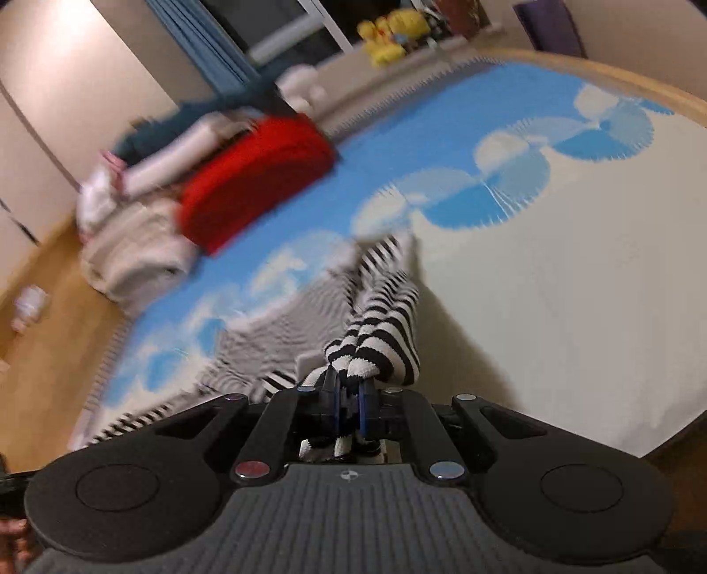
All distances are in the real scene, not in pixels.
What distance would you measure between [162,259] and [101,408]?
0.602 metres

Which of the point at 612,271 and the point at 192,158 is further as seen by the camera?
the point at 192,158

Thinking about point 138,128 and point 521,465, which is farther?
point 138,128

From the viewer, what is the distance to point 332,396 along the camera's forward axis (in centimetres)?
10.1

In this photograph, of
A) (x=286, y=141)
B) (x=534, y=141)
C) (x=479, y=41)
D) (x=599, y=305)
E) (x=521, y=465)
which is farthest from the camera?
(x=479, y=41)

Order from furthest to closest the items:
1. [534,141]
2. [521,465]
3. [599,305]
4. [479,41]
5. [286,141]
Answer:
1. [479,41]
2. [286,141]
3. [534,141]
4. [599,305]
5. [521,465]

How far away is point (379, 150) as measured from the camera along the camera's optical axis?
0.932m

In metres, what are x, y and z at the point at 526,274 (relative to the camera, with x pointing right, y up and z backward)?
(0.222, 0.029, -0.380)

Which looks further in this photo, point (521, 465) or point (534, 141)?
point (534, 141)

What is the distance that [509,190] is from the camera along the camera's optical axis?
500 mm

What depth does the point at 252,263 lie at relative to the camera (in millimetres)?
886

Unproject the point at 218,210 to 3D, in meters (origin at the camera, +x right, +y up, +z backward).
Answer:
(-0.439, 0.288, -1.017)

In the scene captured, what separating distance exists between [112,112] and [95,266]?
0.785 metres

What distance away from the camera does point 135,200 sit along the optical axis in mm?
1050

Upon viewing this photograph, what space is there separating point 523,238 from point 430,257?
0.149m

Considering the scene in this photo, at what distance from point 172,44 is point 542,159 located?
2087mm

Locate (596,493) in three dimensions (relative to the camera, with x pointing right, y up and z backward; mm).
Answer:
(46, -37, -41)

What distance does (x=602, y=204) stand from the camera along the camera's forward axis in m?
0.366

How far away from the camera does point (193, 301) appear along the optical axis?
3.165 ft

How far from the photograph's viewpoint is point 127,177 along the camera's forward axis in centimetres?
105.5

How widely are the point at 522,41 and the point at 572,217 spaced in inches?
46.52

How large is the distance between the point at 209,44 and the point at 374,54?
3.581 feet

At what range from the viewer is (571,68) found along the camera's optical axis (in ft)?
1.957
